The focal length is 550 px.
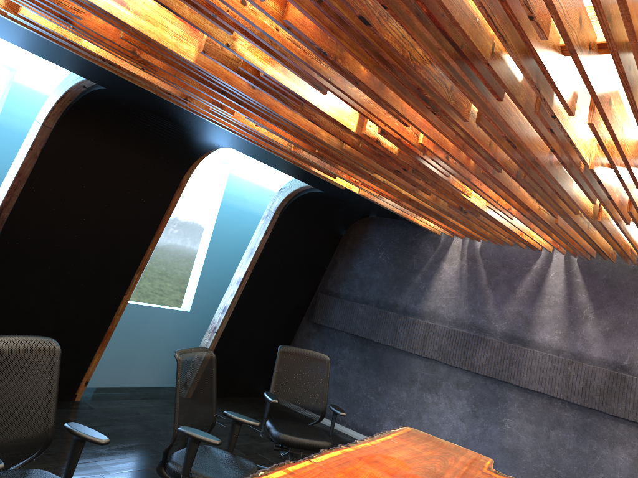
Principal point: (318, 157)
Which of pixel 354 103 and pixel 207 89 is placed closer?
pixel 354 103

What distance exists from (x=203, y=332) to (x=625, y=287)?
5.64 metres

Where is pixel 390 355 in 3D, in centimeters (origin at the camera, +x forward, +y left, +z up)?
(756, -100, -275)

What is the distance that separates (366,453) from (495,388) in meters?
3.37

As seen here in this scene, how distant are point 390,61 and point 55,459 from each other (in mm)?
4320

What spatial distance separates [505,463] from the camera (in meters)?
6.32

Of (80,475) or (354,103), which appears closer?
(354,103)

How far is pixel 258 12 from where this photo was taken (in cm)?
246

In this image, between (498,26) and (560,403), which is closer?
(498,26)

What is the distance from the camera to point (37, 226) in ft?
16.9

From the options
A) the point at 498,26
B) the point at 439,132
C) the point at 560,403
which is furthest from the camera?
the point at 560,403

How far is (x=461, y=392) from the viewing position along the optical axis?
6863 mm

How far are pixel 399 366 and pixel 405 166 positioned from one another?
167 inches

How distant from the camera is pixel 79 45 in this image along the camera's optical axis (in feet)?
10.9

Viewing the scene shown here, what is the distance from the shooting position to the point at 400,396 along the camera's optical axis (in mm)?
7293

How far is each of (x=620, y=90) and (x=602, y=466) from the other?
14.6 feet

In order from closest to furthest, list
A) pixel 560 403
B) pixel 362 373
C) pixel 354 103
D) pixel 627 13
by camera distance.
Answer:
pixel 627 13 → pixel 354 103 → pixel 560 403 → pixel 362 373

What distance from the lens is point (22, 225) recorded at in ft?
16.6

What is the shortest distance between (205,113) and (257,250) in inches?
138

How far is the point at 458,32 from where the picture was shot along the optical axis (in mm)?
2165

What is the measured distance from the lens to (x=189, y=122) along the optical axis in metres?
5.15

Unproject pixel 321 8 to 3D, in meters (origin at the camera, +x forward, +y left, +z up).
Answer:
(2.15, -0.01, 0.59)

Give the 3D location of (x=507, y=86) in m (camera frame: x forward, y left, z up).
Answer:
(2.43, -0.84, 0.31)
